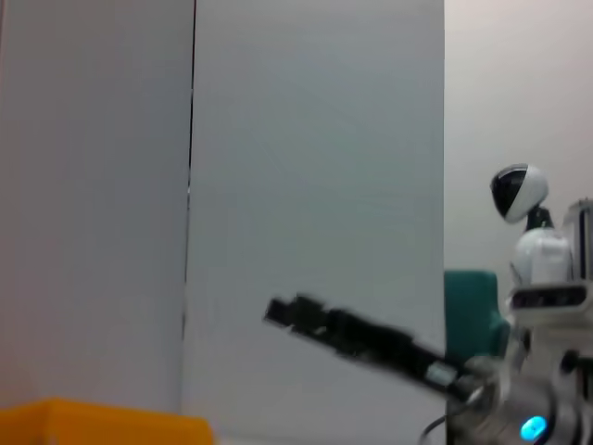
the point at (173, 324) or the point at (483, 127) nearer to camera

the point at (173, 324)

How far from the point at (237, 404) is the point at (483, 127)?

roughly 2.193 m

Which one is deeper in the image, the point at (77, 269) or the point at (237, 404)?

the point at (237, 404)

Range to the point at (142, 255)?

roughly 0.769 m

